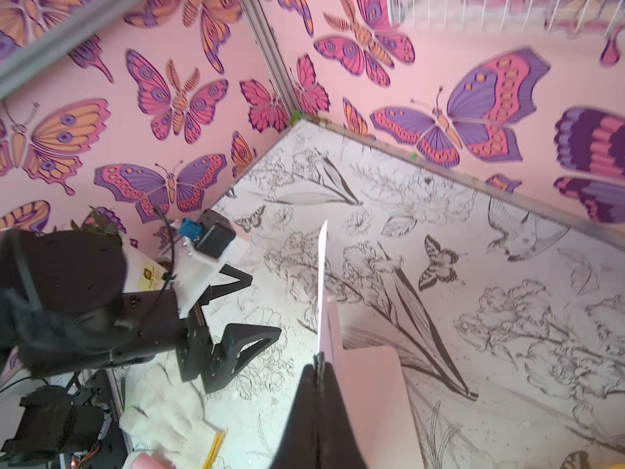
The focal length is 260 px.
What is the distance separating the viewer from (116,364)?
239 mm

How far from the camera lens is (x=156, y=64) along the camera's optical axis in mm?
553

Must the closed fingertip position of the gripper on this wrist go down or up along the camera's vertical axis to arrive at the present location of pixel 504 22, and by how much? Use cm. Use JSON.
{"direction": "up", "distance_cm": 28.8}

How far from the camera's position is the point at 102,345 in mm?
206

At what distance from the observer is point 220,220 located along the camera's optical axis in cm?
23.9

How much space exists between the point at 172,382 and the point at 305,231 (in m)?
0.36

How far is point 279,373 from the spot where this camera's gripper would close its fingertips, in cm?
37.5

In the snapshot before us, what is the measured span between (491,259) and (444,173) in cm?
18.8

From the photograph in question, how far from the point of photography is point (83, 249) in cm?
17.7

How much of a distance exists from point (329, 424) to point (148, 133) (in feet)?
2.31

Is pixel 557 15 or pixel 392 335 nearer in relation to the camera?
pixel 557 15

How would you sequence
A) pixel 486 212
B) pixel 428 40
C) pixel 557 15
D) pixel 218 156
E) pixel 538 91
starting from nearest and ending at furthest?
pixel 557 15, pixel 538 91, pixel 428 40, pixel 486 212, pixel 218 156

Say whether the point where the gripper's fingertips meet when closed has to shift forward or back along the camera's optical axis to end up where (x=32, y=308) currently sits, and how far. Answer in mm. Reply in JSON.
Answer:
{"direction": "forward", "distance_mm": 54}

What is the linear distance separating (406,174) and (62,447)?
734 mm

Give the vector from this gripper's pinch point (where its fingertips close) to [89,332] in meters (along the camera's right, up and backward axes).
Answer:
(-0.150, -0.011, -0.081)

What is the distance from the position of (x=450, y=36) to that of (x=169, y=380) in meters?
0.70

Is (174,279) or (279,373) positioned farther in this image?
(279,373)

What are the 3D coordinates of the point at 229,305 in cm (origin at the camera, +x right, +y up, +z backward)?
(-16.6, -13.1, -52.9)

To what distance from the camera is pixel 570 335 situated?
334 mm

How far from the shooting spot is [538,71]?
1.054 feet

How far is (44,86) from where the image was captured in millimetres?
466

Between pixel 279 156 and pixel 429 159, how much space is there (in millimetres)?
374

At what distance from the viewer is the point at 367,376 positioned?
387 millimetres

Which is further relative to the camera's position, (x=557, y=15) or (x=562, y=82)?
(x=562, y=82)

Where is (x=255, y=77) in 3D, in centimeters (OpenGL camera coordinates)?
(-15.4, 39.3, -70.4)

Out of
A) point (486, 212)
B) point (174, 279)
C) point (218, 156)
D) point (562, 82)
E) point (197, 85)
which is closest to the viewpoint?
point (174, 279)

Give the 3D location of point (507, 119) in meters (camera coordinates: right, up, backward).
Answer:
(0.292, 0.160, -0.388)
